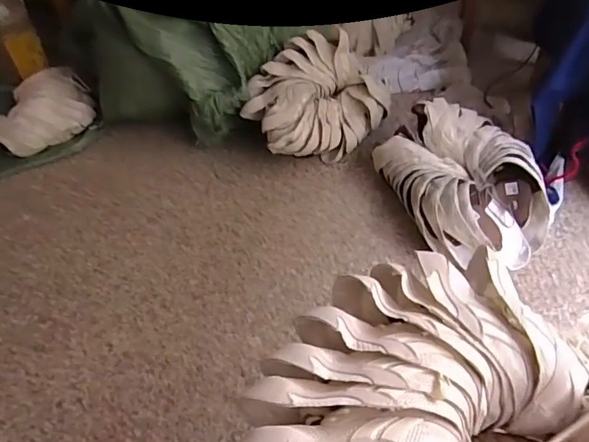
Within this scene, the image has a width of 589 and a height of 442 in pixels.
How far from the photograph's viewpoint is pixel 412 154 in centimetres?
114.8

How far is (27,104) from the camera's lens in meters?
1.40

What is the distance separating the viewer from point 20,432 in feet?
2.82

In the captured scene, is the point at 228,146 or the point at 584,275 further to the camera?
the point at 228,146

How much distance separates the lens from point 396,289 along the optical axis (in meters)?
0.56

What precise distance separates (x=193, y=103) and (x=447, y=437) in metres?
1.06

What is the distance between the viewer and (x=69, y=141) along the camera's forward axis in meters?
1.43

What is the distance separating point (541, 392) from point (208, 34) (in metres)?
1.08

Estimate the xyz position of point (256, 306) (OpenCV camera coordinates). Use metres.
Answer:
(-0.078, 0.178, 1.031)

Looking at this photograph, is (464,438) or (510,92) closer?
(464,438)

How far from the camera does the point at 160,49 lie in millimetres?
1236

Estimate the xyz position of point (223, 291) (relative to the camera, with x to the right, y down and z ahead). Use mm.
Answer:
(-152, 151, 1062)

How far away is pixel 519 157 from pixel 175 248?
31.78 inches

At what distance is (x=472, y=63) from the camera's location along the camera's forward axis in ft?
5.96

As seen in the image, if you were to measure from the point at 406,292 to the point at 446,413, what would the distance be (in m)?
0.15

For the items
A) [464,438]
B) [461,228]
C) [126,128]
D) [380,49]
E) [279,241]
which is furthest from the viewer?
[380,49]

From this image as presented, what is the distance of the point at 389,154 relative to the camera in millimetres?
1199

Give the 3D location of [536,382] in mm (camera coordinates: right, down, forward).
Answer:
(247, 164, 492)

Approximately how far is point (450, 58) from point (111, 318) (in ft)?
4.61

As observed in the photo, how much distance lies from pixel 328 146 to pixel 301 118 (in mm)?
99

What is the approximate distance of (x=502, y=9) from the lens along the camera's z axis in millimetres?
1864

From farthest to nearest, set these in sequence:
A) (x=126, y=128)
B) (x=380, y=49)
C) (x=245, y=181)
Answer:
(x=380, y=49)
(x=126, y=128)
(x=245, y=181)

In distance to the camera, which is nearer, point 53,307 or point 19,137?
point 53,307
